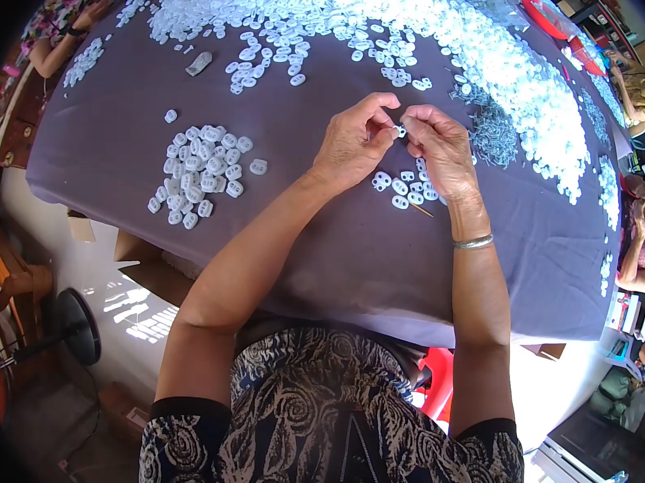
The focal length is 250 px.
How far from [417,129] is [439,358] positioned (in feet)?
1.29

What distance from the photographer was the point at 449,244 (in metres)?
0.31

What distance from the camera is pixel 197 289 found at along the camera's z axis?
9.87 inches

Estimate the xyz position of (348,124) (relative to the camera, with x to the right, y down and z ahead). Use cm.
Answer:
(2.5, -11.8, 23.0)

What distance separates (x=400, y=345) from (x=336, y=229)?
0.25m

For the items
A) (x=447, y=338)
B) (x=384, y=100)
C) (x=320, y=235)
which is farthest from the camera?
(x=447, y=338)

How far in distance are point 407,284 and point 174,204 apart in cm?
32.6

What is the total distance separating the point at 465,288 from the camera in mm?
273

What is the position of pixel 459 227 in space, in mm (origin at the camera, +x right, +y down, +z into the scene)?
(168, -18, 274)

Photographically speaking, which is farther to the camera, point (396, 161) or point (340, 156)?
point (396, 161)

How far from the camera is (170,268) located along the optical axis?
0.73m

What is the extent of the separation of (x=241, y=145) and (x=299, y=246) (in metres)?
0.15

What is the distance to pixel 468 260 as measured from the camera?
0.880 ft

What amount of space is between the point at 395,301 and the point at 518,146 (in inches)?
13.75

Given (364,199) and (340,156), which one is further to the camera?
(364,199)

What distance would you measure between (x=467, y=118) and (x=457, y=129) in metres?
0.12

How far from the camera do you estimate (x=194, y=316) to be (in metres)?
0.24

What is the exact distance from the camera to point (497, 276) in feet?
0.84

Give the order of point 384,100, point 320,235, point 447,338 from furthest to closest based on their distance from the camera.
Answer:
1. point 447,338
2. point 320,235
3. point 384,100

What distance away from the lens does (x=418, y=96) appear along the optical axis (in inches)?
12.01

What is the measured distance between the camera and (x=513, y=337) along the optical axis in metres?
0.34

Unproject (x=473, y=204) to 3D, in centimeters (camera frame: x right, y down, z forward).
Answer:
(17.5, -4.4, 24.9)

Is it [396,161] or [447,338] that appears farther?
[447,338]
